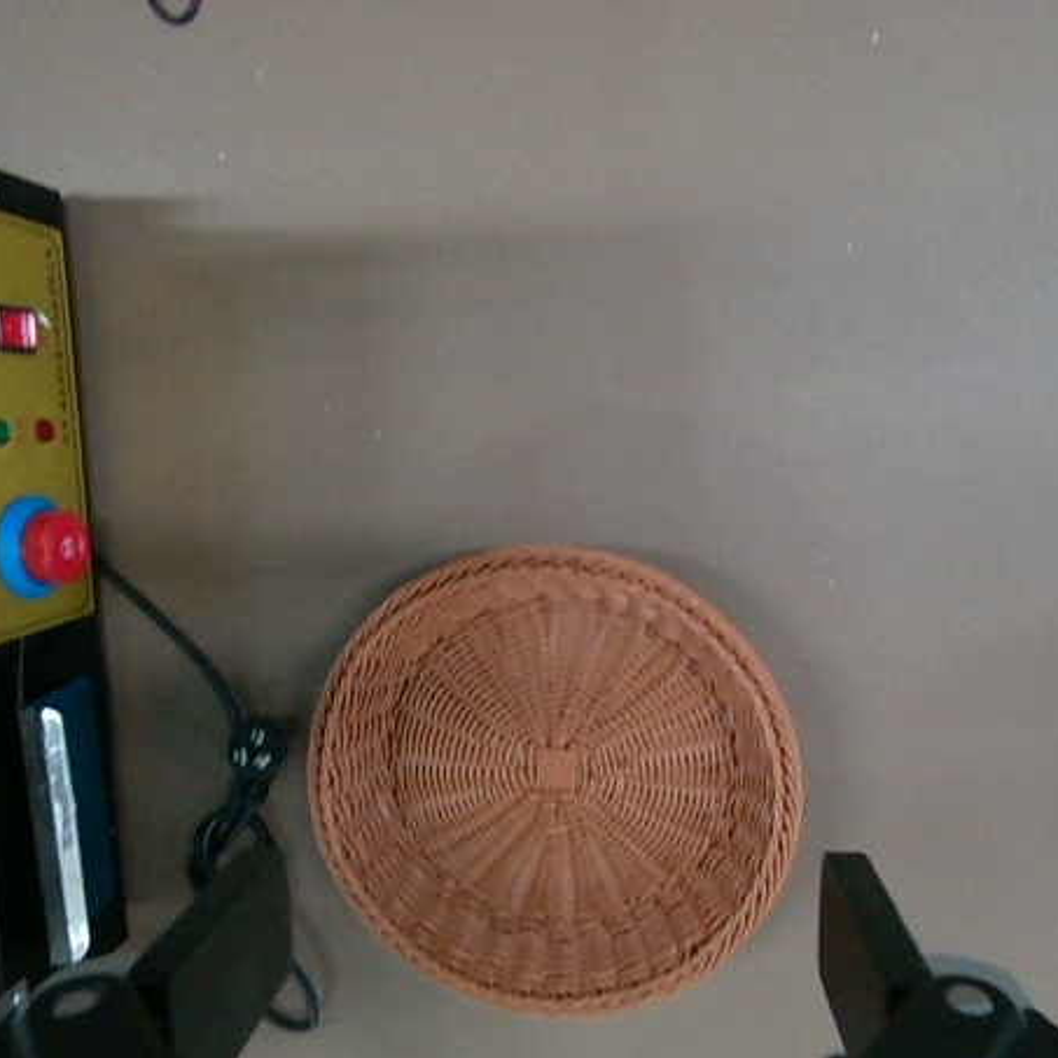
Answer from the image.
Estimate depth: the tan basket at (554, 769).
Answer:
56.8 centimetres
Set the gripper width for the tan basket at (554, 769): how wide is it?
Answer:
28.8 centimetres
